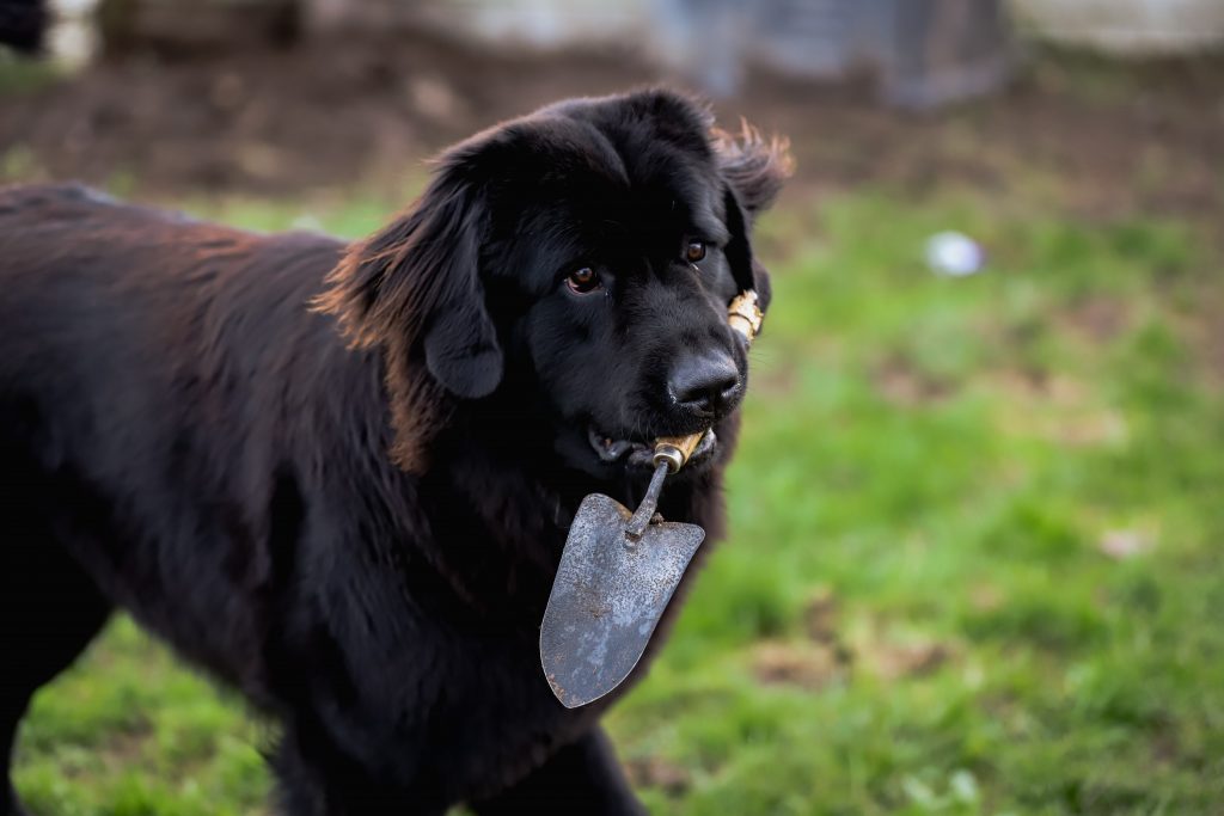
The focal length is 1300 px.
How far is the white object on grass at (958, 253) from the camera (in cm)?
624.2
